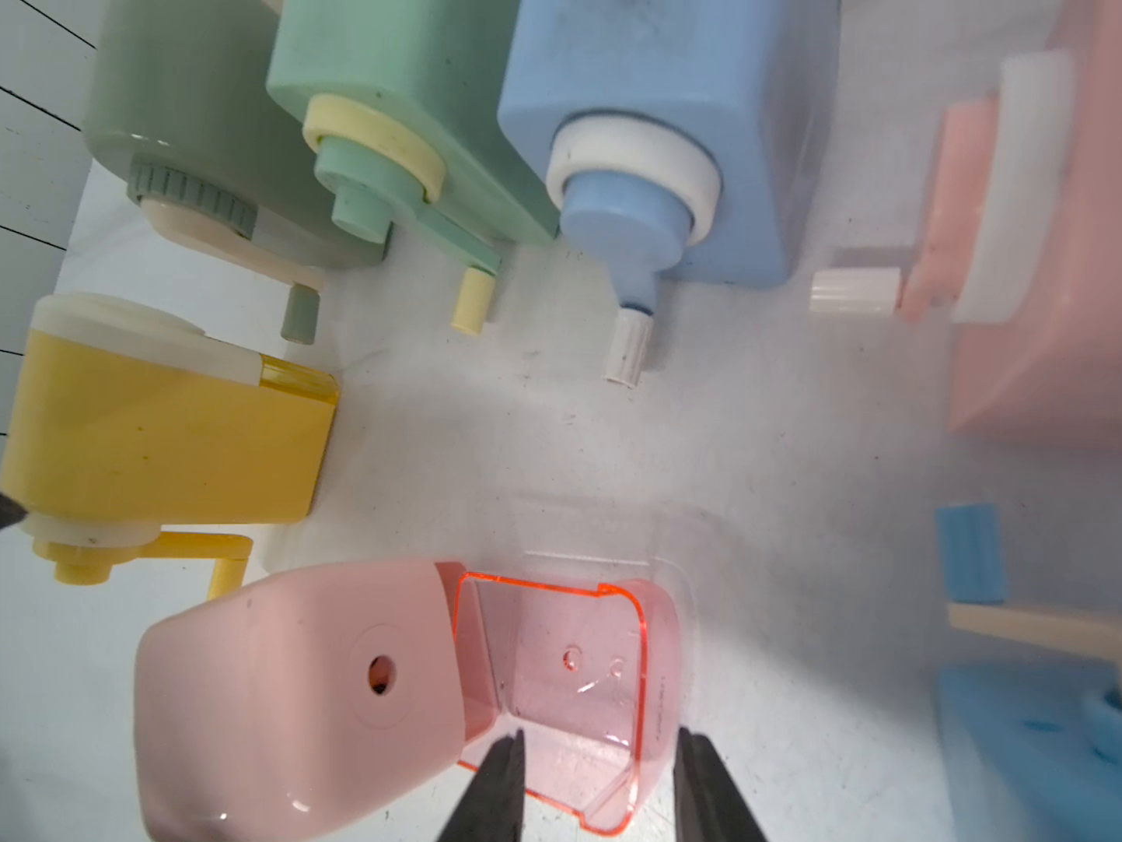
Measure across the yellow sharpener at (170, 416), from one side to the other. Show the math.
Physical span ≈ 7.6 cm
Opposite edges: (135, 558), (193, 326)
Span in the image = √((193 − 135)² + (558 − 326)²) = 239 px
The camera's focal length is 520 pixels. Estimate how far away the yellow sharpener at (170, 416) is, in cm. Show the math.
Depth = focal length × physical span / span in the image = 520 × 7.6 / 239 = 16.5 cm
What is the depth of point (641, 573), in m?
0.16
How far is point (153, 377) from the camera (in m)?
0.16
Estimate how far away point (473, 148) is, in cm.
13.3
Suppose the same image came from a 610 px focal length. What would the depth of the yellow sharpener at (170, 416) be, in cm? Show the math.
Depth = focal length × physical span / span in the image = 610 × 7.6 / 239 = 19.4 cm
